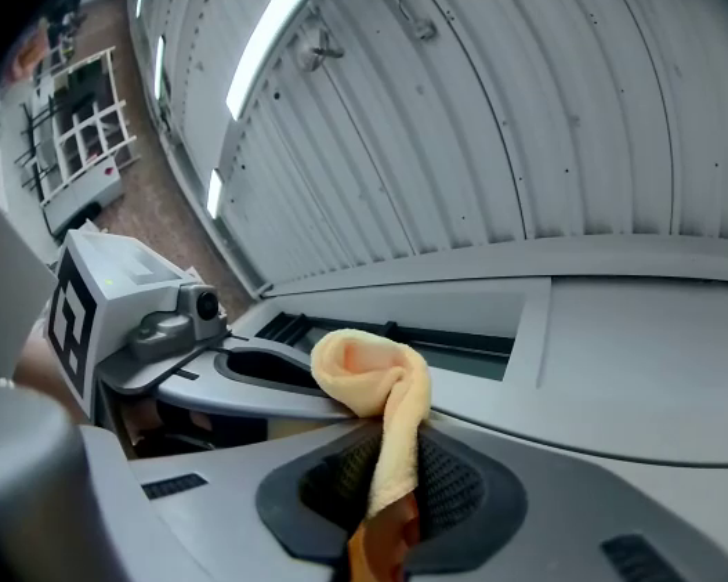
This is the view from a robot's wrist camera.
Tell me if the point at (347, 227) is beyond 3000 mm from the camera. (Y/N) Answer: N
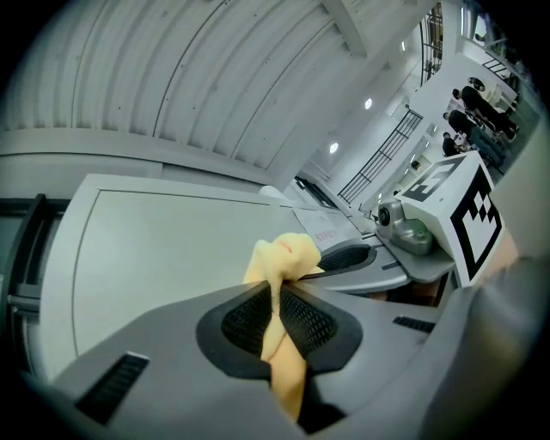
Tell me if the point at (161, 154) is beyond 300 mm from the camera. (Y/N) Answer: Y
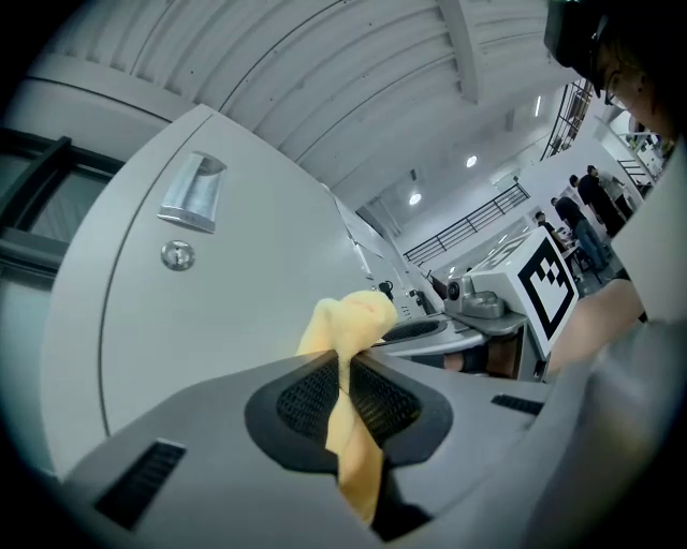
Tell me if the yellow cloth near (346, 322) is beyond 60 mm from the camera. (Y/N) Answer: Y
